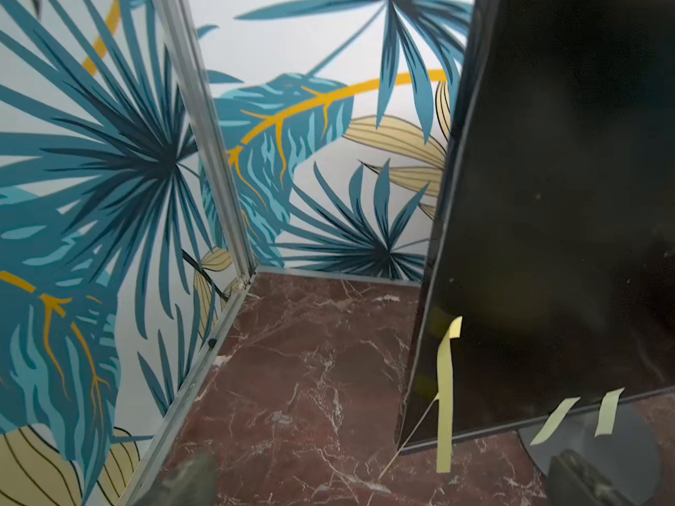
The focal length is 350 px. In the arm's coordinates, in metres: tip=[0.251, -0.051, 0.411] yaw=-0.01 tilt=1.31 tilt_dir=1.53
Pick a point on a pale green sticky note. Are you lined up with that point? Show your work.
Pale green sticky note: pixel (607, 408)
Going straight down, the gripper lands: below the image
Offset right in the image ≈ 0.256 m
Offset up in the image ≈ 0.141 m
Image right, in the arm's axes = (cos(yaw), sin(yaw)) = (cos(-0.01), sin(-0.01)) = (1.000, -0.010)
Image up, in the arm's axes = (-sin(yaw), cos(yaw)) = (0.010, 1.000)
Move = offset right · image right + offset up · image up = 0.256 · (1.000, -0.010) + 0.141 · (0.010, 1.000) = (0.257, 0.138) m
Goal = tip + move = (0.251, -0.051) + (0.257, 0.138) = (0.508, 0.087) m
Distance to move = √(0.257² + 0.138²) = 0.292 m
Lined up (within 0.02 m)? 0.292 ≥ 0.02, so no
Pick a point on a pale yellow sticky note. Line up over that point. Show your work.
Pale yellow sticky note: pixel (570, 402)
Going straight down, the gripper lands: below the image
Offset right in the image ≈ 0.200 m
Offset up in the image ≈ 0.131 m
Image right, in the arm's axes = (cos(yaw), sin(yaw)) = (cos(-0.01), sin(-0.01)) = (1.000, -0.010)
Image up, in the arm's axes = (-sin(yaw), cos(yaw)) = (0.010, 1.000)
Move = offset right · image right + offset up · image up = 0.200 · (1.000, -0.010) + 0.131 · (0.010, 1.000) = (0.201, 0.129) m
Goal = tip + move = (0.251, -0.051) + (0.201, 0.129) = (0.452, 0.078) m
Distance to move = √(0.201² + 0.129²) = 0.239 m
Lined up to begin with (within 0.02 m)? 0.239 ≥ 0.02, so no
